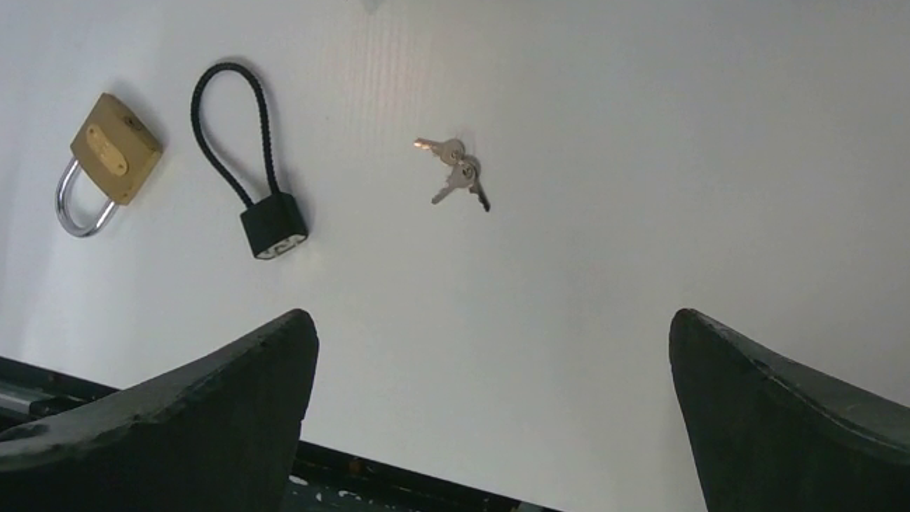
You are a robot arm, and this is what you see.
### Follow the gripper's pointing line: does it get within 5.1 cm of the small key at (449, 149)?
no

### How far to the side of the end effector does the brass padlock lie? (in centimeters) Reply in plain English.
About 26 cm left, I think.

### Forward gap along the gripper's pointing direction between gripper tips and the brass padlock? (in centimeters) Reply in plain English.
Looks like 24 cm.

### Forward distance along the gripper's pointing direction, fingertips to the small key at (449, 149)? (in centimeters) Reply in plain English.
About 18 cm, forward only.

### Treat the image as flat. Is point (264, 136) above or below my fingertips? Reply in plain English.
Point (264, 136) appears above the fingertips in the image.

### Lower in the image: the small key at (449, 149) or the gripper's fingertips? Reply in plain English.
The gripper's fingertips are lower in the image.

